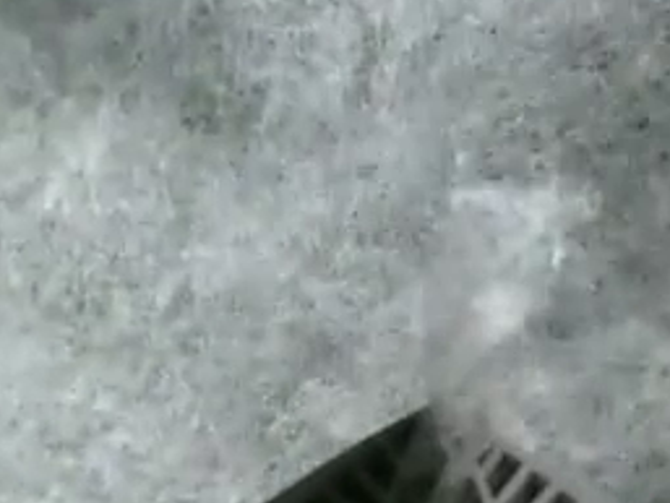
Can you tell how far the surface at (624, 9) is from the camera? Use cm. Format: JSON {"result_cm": 16.1}
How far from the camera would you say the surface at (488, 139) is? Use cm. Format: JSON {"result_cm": 16.9}
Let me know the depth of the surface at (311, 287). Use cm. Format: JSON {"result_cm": 18.1}
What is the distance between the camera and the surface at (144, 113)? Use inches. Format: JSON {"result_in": 6.9}
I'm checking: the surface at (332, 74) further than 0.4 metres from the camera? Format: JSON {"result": false}
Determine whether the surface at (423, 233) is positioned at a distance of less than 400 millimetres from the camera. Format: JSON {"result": true}
